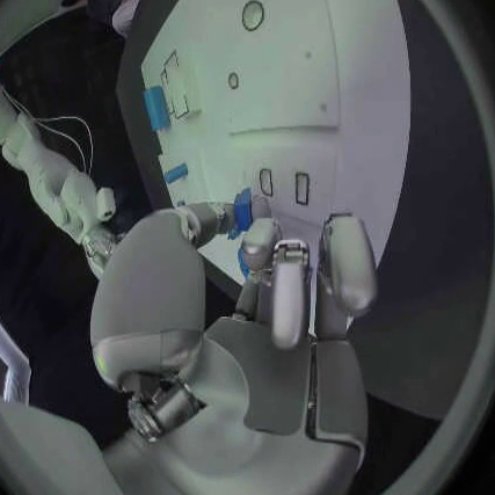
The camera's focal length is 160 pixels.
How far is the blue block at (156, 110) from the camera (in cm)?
24.2
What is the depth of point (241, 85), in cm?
12.5
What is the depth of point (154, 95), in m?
0.22
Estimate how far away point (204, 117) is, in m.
0.19
